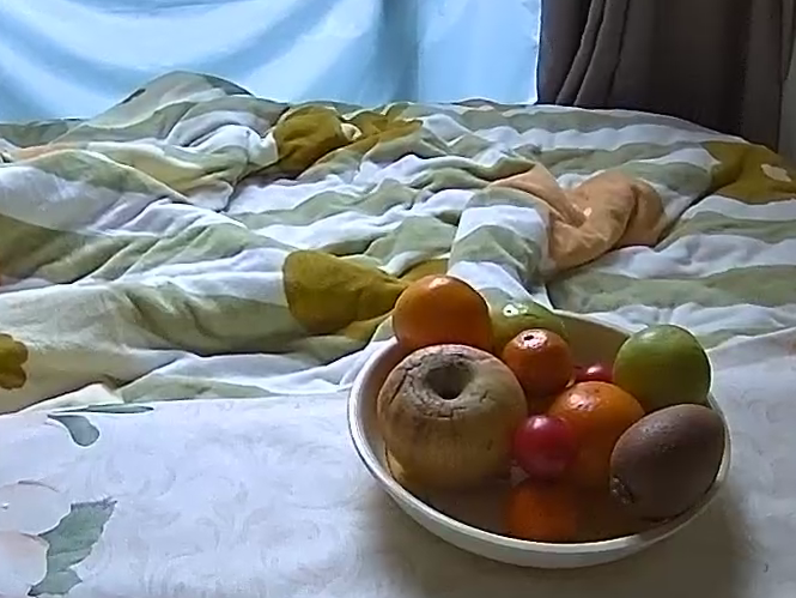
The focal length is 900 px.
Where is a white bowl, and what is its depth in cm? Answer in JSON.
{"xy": [548, 547], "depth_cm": 36.9}
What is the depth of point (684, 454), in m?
0.369
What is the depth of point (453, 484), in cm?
41.6
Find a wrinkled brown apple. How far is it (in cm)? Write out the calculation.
Pixel: (449, 415)
Opposite edges: (377, 427), (528, 407)
Apparent size = √((528 - 377)² + (427 - 407)²) = 152 px
True size ≈ 7.1 cm
Distance from the camera = focal length × true size / apparent size = 900 × 7.1 / 152 = 42.0 cm
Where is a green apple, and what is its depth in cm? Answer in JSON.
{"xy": [664, 367], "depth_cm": 42.6}
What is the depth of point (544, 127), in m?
1.287
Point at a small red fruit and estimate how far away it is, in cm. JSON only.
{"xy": [545, 445], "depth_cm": 39.2}
